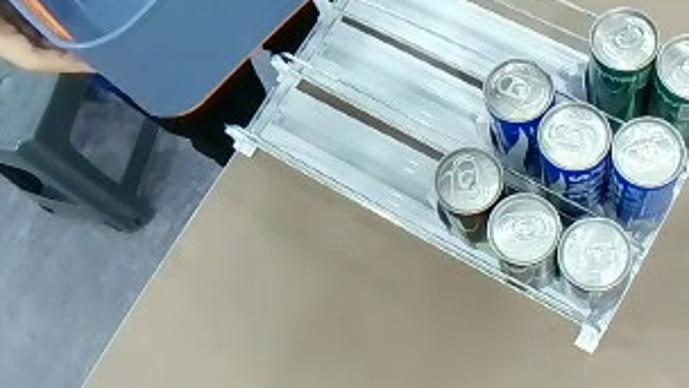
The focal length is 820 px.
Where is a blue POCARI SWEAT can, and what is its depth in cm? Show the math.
Location: (647, 153)
Endpoints: (610, 173), (681, 173)
Apparent size = 681 - 610 = 71 px
True size ≈ 5.0 cm
Distance from the camera = focal length * true size / apparent size = 820 * 5.0 / 71 = 57.7 cm
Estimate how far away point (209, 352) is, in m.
0.714
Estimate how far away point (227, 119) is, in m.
1.058
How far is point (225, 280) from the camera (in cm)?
73.3
